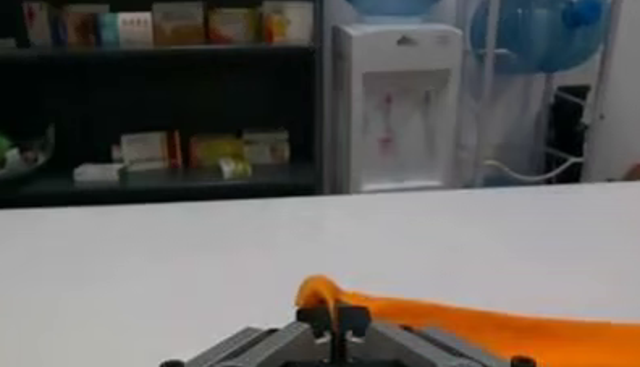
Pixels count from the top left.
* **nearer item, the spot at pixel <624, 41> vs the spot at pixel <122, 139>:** The spot at pixel <122, 139>
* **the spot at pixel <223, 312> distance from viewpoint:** 0.37 metres
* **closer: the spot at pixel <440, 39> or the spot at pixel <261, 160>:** The spot at pixel <440, 39>
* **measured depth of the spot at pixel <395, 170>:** 1.50 metres
